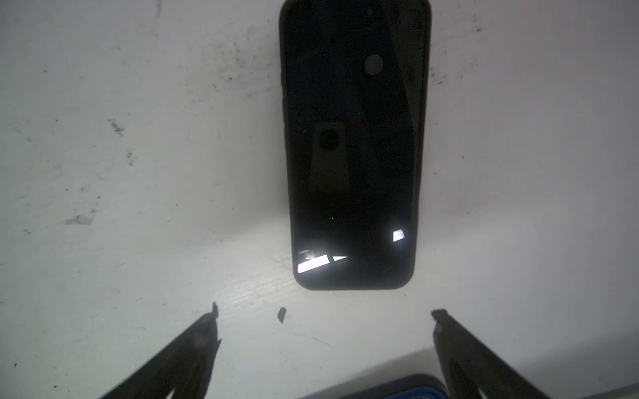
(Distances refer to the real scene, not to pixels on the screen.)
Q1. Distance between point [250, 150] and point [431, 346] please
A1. 176 mm.

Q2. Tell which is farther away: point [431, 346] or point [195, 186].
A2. Point [431, 346].

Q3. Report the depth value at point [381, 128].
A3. 128 mm.

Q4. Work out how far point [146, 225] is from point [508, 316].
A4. 249 mm.

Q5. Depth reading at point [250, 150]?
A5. 134 mm.

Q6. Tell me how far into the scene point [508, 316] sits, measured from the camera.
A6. 155 mm.

